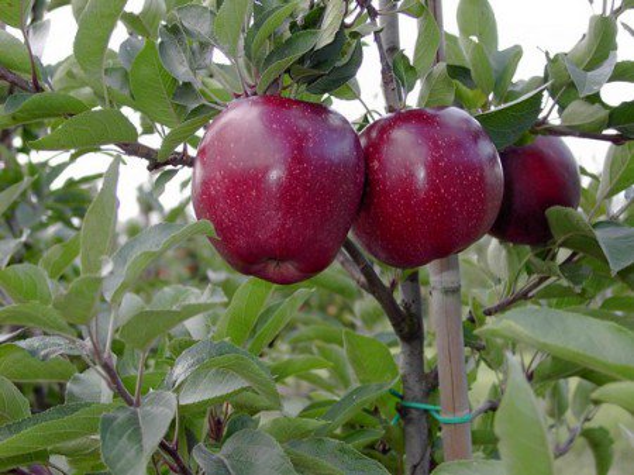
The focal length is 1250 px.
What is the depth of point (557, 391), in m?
0.917
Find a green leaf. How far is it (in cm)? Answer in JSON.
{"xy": [100, 223], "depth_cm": 56.1}
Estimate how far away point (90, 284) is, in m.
0.518
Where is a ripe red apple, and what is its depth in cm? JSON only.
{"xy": [278, 186], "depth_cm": 60.7}
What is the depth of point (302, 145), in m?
0.612
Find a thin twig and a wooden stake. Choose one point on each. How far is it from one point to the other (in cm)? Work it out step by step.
Thin twig: pixel (379, 291), depth ~ 71.4 cm
Wooden stake: pixel (450, 354), depth ~ 70.4 cm
Offset across the image ~ 5.3 cm
Depth offset = 71.4 - 70.4 = 1.0 cm
Straight-line distance = sqrt(offset across the image**2 + depth offset**2) = sqrt(5.3**2 + 1.0**2) = 5.4 cm
